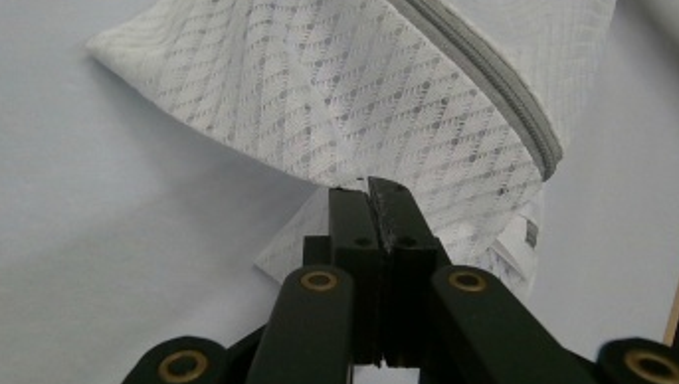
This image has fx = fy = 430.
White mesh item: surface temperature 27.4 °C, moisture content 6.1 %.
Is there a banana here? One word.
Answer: No
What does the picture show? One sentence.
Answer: A black gripper is positioned over a white mesh item with a grey zip on a pale surface.
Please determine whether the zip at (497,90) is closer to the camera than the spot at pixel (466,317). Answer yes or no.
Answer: no
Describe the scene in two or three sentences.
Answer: A black robotic gripper with brass-coloured rings at its joints reaches in from the bottom of the view. Its jaws are close together over a white mesh fabric item with a grey zip. The item lies on a plain, pale surface.
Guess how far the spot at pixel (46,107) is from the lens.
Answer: I'd estimate 4.5 inches.
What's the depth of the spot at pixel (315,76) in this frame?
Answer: 5.1 inches from the camera.
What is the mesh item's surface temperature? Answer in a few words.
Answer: 27.4 °C
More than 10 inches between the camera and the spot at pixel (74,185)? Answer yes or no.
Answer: no
